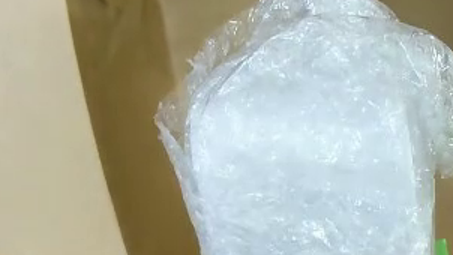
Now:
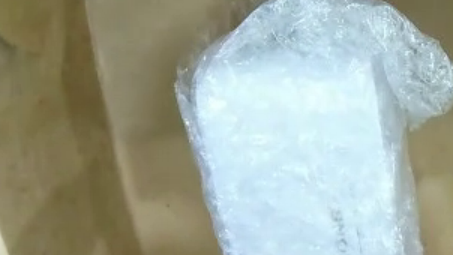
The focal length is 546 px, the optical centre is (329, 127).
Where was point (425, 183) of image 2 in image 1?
hidden
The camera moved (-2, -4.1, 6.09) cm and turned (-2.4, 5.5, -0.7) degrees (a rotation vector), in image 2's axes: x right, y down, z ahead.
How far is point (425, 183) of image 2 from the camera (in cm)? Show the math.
Same point in image 1: hidden, so can't triangulate
Estimated depth ≈ 22.2 cm
